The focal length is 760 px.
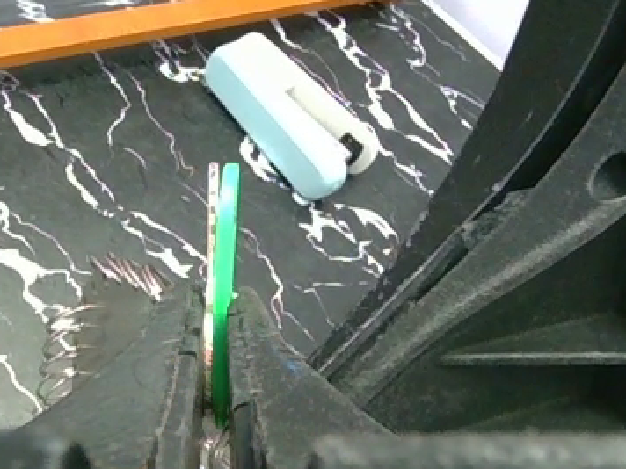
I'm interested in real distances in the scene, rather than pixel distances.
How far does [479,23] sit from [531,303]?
0.507 m

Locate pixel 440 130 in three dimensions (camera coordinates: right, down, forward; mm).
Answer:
(83, -69, 515)

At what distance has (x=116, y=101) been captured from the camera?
405 mm

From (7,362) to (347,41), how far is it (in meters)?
0.327

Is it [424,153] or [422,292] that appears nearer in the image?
[422,292]

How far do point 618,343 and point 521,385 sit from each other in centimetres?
2.0

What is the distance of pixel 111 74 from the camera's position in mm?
414

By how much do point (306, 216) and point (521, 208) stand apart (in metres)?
0.276

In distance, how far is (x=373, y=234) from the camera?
17.05 inches

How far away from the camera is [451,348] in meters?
0.148

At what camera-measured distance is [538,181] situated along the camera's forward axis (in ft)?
0.506

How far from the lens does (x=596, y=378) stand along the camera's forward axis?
0.171m

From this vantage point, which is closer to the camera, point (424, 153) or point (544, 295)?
point (544, 295)

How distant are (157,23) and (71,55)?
0.052 metres

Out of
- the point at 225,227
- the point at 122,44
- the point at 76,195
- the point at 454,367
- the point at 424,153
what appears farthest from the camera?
the point at 424,153

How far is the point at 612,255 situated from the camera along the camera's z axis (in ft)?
0.515

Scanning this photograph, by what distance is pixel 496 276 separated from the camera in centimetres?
14.1

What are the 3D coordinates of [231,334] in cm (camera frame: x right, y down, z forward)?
(-1.3, 1.5, 11.7)

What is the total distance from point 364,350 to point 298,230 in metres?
0.265

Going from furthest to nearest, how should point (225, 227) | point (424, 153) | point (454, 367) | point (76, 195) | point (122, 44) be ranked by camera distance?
point (424, 153) → point (122, 44) → point (76, 195) → point (454, 367) → point (225, 227)

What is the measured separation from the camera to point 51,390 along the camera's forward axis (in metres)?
0.301

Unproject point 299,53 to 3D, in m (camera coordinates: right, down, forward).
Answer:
(-0.010, -0.119, 0.497)
